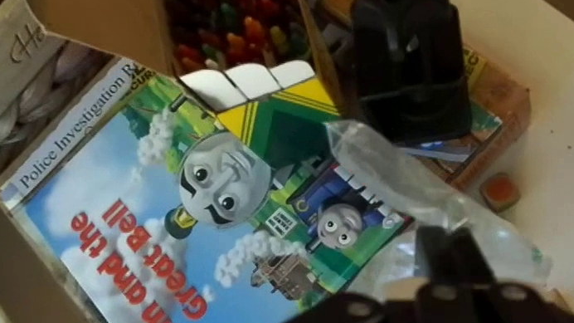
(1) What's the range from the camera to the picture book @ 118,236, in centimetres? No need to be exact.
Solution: 40
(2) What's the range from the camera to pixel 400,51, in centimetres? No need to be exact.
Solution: 27
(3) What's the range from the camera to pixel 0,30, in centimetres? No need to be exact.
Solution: 41
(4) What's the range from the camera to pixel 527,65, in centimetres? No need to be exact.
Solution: 42
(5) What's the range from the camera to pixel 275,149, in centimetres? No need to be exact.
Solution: 36
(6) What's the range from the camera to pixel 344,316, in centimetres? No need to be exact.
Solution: 11
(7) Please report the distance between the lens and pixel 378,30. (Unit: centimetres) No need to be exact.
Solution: 28
